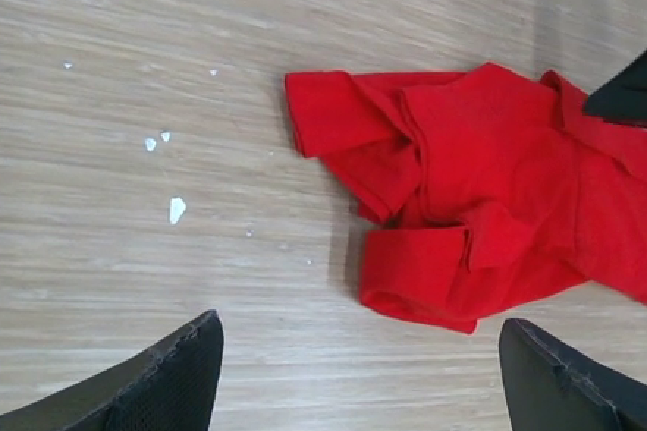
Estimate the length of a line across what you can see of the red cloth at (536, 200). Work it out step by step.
Actual size ≈ 17.6 cm
Edges: (531, 80), (541, 298)
Apparent size = √((541 − 531)² + (298 − 80)²) = 218 px
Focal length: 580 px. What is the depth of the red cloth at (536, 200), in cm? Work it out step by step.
Distance = focal length × actual size ÷ apparent size = 580 × 17.6 ÷ 218 = 46.8 cm
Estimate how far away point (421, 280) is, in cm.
36.6
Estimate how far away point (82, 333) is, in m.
0.320
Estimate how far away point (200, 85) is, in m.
0.355
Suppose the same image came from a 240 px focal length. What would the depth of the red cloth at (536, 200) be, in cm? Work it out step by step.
Distance = focal length × actual size ÷ apparent size = 240 × 17.6 ÷ 218 = 19.4 cm
